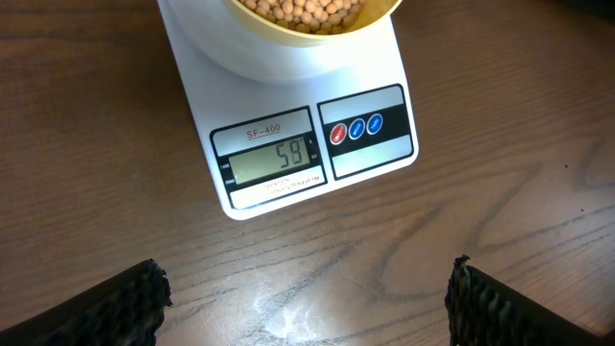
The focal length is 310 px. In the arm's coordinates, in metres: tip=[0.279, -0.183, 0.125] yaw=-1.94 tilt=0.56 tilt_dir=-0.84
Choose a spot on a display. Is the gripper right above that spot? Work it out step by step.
Display: pixel (261, 162)
Spot straight below the gripper: (257, 226)
Offset right in the picture ~ 0.000 m
Offset up in the picture ~ 0.045 m
Picture right, in the arm's axes = (cos(yaw), sin(yaw)) = (cos(-1.94), sin(-1.94)) = (-0.361, -0.933)
Picture up, in the arm's axes = (-sin(yaw), cos(yaw)) = (0.933, -0.361)
Move = offset right * picture right + offset up * picture up = 0.000 * (-0.361, -0.933) + 0.045 * (0.933, -0.361) = (0.042, -0.016) m
Goal = tip + move = (0.279, -0.183) + (0.042, -0.016) = (0.321, -0.199) m
Distance to move = sqrt(0.042**2 + (-0.016)**2) = 0.045 m
Lined up (within 0.02 m)? 0.045 >= 0.02, so no
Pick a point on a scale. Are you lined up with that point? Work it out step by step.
Scale: pixel (302, 110)
Spot straight below the gripper: (257, 226)
Offset right in the picture ~ 0.025 m
Offset up in the picture ~ 0.080 m
Picture right, in the arm's axes = (cos(yaw), sin(yaw)) = (cos(-1.94), sin(-1.94)) = (-0.361, -0.933)
Picture up, in the arm's axes = (-sin(yaw), cos(yaw)) = (0.933, -0.361)
Move = offset right * picture right + offset up * picture up = 0.025 * (-0.361, -0.933) + 0.080 * (0.933, -0.361) = (0.066, -0.052) m
Goal = tip + move = (0.279, -0.183) + (0.066, -0.052) = (0.345, -0.235) m
Distance to move = sqrt(0.066**2 + (-0.052)**2) = 0.084 m
Lined up (within 0.02 m)? 0.084 >= 0.02, so no
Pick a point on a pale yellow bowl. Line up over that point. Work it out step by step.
Pale yellow bowl: pixel (274, 30)
Spot straight below the gripper: (257, 226)
Offset right in the picture ~ -0.004 m
Offset up in the picture ~ 0.101 m
Picture right, in the arm's axes = (cos(yaw), sin(yaw)) = (cos(-1.94), sin(-1.94)) = (-0.361, -0.933)
Picture up, in the arm's axes = (-sin(yaw), cos(yaw)) = (0.933, -0.361)
Move = offset right * picture right + offset up * picture up = -0.004 * (-0.361, -0.933) + 0.101 * (0.933, -0.361) = (0.096, -0.033) m
Goal = tip + move = (0.279, -0.183) + (0.096, -0.033) = (0.375, -0.216) m
Distance to move = sqrt(0.096**2 + (-0.033)**2) = 0.102 m
Lined up already (within 0.02 m)? 0.102 >= 0.02, so no
